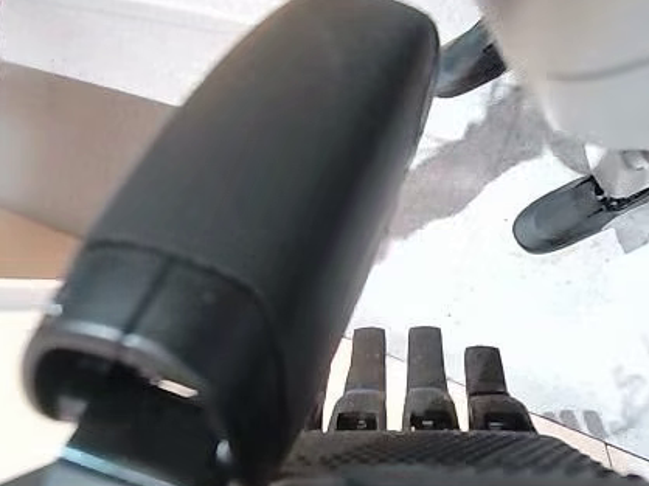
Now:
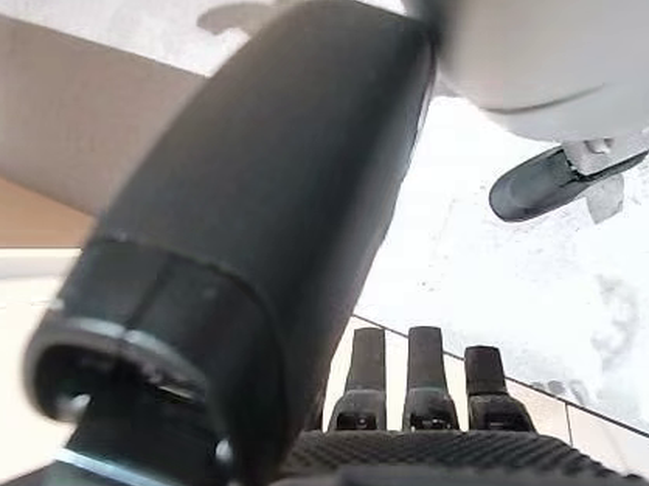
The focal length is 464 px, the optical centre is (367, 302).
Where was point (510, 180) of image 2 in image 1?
[534, 211]
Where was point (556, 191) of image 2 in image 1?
[583, 222]
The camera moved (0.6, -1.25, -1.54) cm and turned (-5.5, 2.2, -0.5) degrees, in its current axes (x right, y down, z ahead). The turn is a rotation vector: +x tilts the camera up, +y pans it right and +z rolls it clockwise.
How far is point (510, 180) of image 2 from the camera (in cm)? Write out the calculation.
In image 1: (534, 211)
Lens distortion: small
With the camera's turn undone = (534, 211) rotated by (5.5, -2.2, 0.5) degrees = (519, 167)
Shift in y = 167 − 180 = -13 px
Pixels from centre = 167 − 302 = -135 px
Depth = (focal length × move down − pixels from centre × move ahead) ÷ shift = (464 × (-1.25) − (-135) × (-1.54)) ÷ (-13) = (-580 − 207.9) ÷ (-13) = -787.9 ÷ (-13) = 60.6 cm
